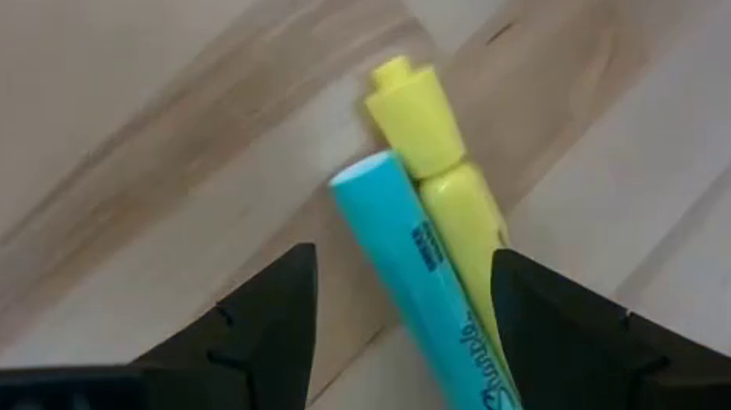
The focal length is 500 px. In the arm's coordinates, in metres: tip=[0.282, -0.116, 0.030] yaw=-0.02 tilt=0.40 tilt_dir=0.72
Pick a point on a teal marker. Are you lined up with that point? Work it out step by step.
Teal marker: at (407, 270)
Spot straight below the gripper: (411, 268)
Gap right in the image: about -0.001 m
Gap up in the image: about 0.000 m
Image right, in the arm's axes = (cos(yaw), sin(yaw)) = (cos(-0.02), sin(-0.02)) = (1.000, -0.020)
Image up, in the arm's axes = (-sin(yaw), cos(yaw)) = (0.020, 1.000)
Move = gap right * image right + gap up * image up = -0.001 * (1.000, -0.020) + 0.000 * (0.020, 1.000) = (-0.001, 0.000) m
Goal = tip + move = (0.282, -0.116) + (-0.001, 0.000) = (0.281, -0.116) m
Length of the move = sqrt((-0.001)^2 + 0.000^2) = 0.001 m
Lined up (within 0.02 m)? 0.001 < 0.02, so yes
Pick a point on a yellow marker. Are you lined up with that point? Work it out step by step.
Yellow marker: at (446, 185)
Spot straight below the gripper: (411, 268)
Gap right in the image: about 0.009 m
Gap up in the image: about 0.018 m
Image right, in the arm's axes = (cos(yaw), sin(yaw)) = (cos(-0.02), sin(-0.02)) = (1.000, -0.020)
Image up, in the arm's axes = (-sin(yaw), cos(yaw)) = (0.020, 1.000)
Move = gap right * image right + gap up * image up = 0.009 * (1.000, -0.020) + 0.018 * (0.020, 1.000) = (0.009, 0.018) m
Goal = tip + move = (0.282, -0.116) + (0.009, 0.018) = (0.291, -0.098) m
Length of the move = sqrt(0.009^2 + 0.018^2) = 0.02012 m
Lined up (within 0.02 m)? 0.02012 >= 0.02, so no
